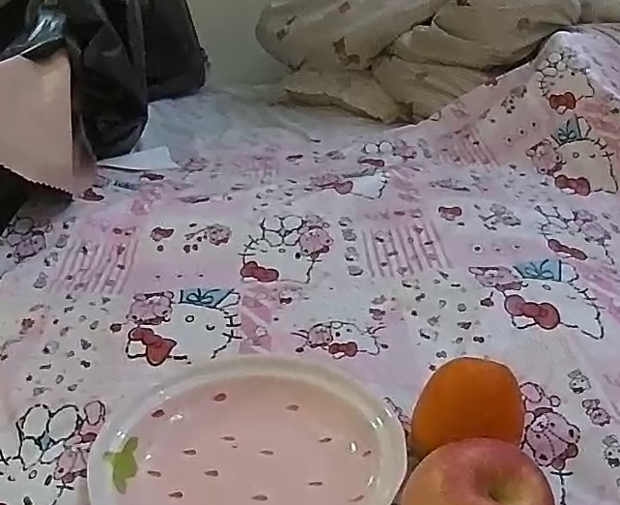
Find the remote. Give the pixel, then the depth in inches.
I don't see the remote anywhere in the frame.
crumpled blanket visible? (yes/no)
yes
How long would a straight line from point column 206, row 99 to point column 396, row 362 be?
The distance is about 48.0 inches.
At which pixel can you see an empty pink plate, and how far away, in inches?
column 248, row 468, 14.5 inches
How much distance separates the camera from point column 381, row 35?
About 44.8 inches.
